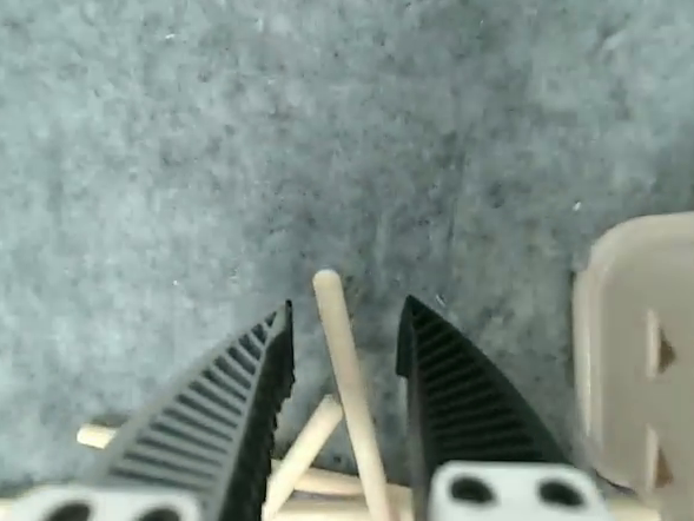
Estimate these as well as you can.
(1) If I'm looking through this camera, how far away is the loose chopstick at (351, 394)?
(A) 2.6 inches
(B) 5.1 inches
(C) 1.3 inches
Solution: (B) 5.1 inches
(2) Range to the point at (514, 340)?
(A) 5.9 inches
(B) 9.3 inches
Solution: (A) 5.9 inches
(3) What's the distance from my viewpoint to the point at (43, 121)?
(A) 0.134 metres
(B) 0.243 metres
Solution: (A) 0.134 metres
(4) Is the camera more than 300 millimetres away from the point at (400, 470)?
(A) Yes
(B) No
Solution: (B) No
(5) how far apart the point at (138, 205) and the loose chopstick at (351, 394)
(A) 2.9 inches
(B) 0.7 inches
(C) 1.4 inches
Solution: (A) 2.9 inches
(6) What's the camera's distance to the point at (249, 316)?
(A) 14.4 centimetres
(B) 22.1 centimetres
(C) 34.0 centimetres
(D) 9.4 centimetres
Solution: (A) 14.4 centimetres
